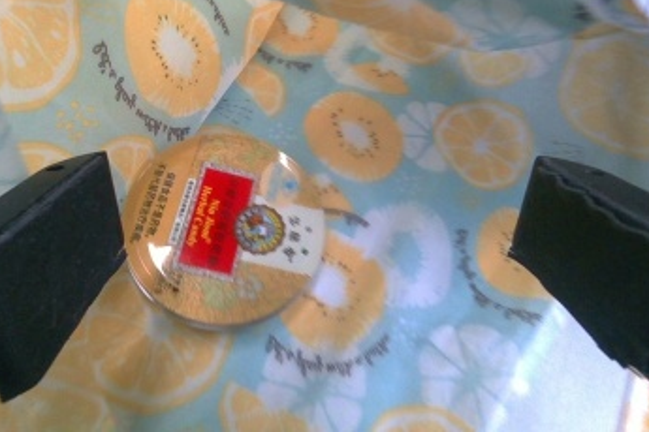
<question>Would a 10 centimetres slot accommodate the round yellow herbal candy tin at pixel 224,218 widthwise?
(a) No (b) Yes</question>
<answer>(b)</answer>
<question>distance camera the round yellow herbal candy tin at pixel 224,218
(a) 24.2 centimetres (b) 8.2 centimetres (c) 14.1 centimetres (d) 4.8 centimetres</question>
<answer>(c)</answer>
